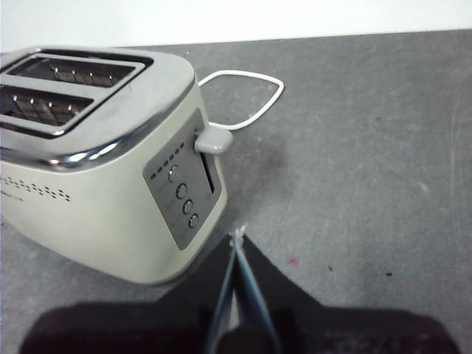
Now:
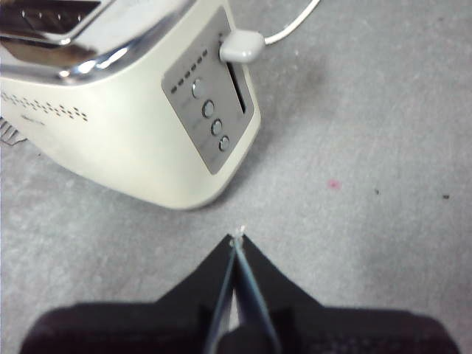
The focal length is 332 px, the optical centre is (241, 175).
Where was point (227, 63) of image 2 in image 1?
[200, 153]
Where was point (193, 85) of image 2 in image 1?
[170, 172]
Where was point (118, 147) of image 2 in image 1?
[94, 225]
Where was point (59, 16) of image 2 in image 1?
[50, 104]
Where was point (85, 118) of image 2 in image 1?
[68, 199]
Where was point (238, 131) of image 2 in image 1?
[207, 209]
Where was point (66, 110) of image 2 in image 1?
[50, 191]
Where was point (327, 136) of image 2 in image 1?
[286, 215]
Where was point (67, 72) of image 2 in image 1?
[58, 160]
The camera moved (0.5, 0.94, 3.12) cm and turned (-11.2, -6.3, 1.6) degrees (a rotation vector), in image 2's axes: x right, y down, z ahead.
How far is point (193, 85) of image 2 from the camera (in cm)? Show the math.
Same point in image 1: (170, 172)
Lens distortion: small
Corrected for the turn = (170, 172) rotated by (11.2, 6.3, -1.6) degrees = (206, 108)
Parallax in y = 108 − 85 = 23 px
Pixels from centre = 108 − 175 = -67 px
Depth = (focal length × move down − pixels from centre × move ahead) ÷ parallax = (332 × 0.94 − (-67) × 3.12) ÷ 23 = (312.08 − (-209.04)) ÷ 23 = 521.12 ÷ 23 = 22.7 cm
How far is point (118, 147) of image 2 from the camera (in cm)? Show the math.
Same point in image 1: (94, 225)
Lens distortion: small
Corrected for the turn = (94, 225) rotated by (11.2, 6.3, -1.6) degrees = (138, 162)
Parallax in x = 138 − 118 = 20 px
Pixels from centre = 138 − 241 = -103 px
Depth = (focal length × move right − pixels from centre × move ahead) ÷ parallax = (332 × 0.5 − (-103) × 3.12) ÷ 20 = (166 − (-321.36)) ÷ 20 = 487.36 ÷ 20 = 24.4 cm
